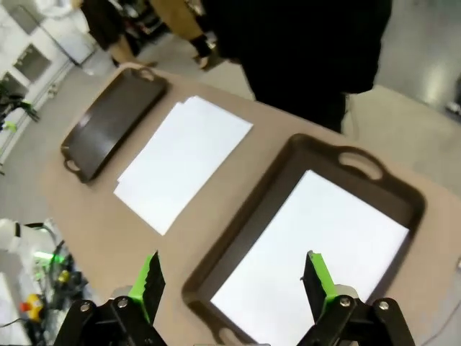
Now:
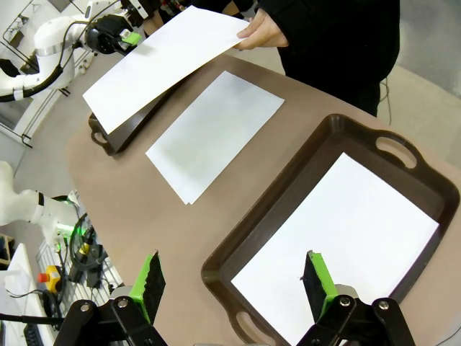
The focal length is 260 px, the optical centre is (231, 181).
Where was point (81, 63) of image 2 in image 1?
[49, 88]
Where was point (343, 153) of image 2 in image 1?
[309, 170]
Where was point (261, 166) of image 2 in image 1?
[231, 188]
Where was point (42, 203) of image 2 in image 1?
[19, 234]
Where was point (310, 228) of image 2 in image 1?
[282, 244]
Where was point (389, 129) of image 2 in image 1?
[352, 144]
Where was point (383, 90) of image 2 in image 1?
[347, 104]
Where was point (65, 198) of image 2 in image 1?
[41, 225]
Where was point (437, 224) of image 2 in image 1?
[407, 230]
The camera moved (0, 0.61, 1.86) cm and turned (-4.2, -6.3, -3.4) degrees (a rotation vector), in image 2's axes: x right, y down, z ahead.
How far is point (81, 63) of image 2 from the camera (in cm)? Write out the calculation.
Same point in image 1: (49, 88)
Lens distortion: too large to triangulate
Depth ~ 343.7 cm
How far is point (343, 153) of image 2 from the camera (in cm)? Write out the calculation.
Same point in image 1: (309, 170)
Lens distortion: too large to triangulate
Depth ~ 43.1 cm
